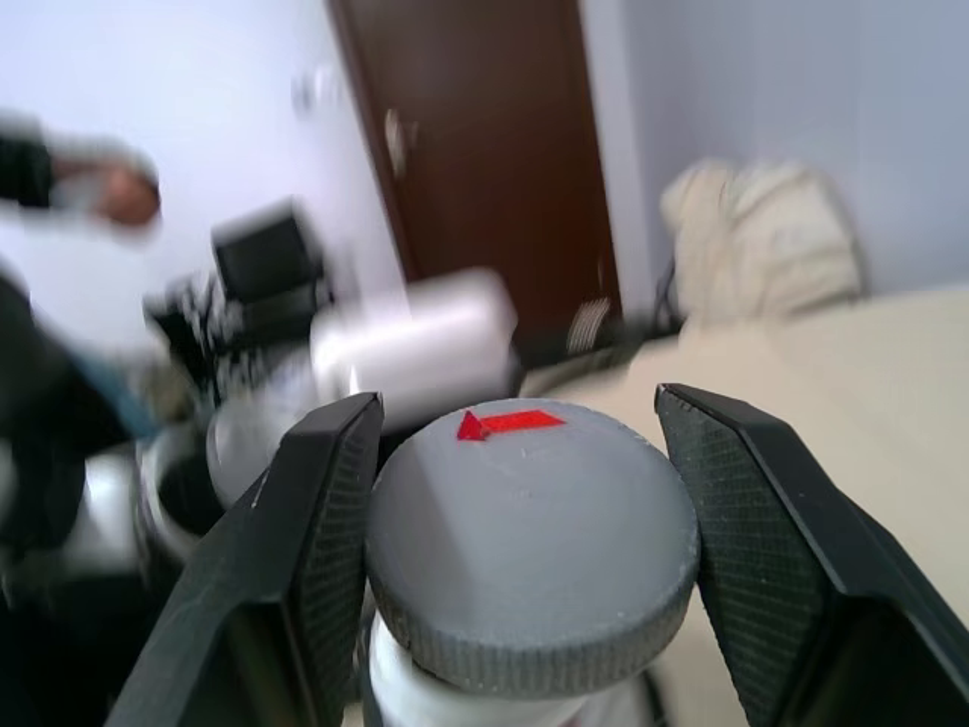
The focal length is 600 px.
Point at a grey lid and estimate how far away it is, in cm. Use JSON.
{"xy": [533, 553], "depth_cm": 7.7}
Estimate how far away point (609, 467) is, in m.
0.089
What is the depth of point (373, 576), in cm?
7.8
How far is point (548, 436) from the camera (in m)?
0.094
